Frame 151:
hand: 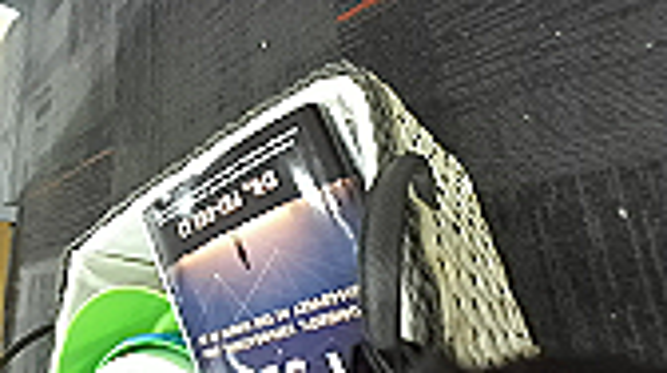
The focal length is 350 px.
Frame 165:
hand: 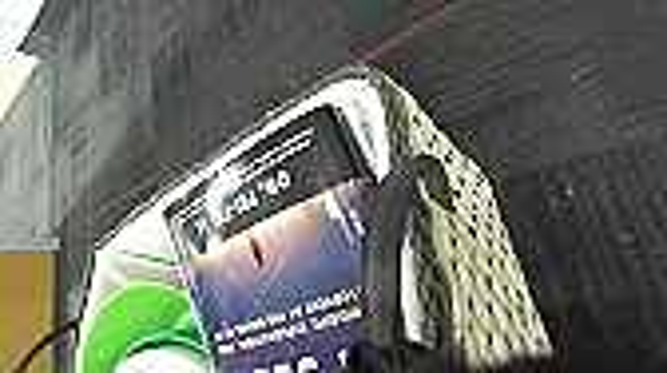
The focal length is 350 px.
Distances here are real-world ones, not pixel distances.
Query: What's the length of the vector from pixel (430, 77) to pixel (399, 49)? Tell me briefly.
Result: The distance separating pixel (430, 77) and pixel (399, 49) is roughly 7.3 cm.
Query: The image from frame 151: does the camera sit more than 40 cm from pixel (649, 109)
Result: No.
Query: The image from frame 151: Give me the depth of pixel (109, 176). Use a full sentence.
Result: From where the picture was taken, pixel (109, 176) is about 78.8 cm away.
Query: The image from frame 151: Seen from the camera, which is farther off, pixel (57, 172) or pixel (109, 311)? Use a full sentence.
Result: As for pixel (57, 172) and pixel (109, 311), the farther away is pixel (57, 172).
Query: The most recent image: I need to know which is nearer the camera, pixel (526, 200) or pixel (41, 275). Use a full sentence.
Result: Between pixel (526, 200) and pixel (41, 275), the one closer to the camera is pixel (526, 200).
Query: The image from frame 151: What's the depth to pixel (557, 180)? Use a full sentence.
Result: From where the picture was taken, pixel (557, 180) is about 27.7 cm away.
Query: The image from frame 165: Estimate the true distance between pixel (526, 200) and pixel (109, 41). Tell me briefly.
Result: Between pixel (526, 200) and pixel (109, 41), the distance is 136.3 cm.
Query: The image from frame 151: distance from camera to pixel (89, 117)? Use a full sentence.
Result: From where the picture was taken, pixel (89, 117) is about 89.9 cm away.
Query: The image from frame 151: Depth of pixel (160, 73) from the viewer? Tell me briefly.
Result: Pixel (160, 73) appears at a camera distance of 69.8 cm.
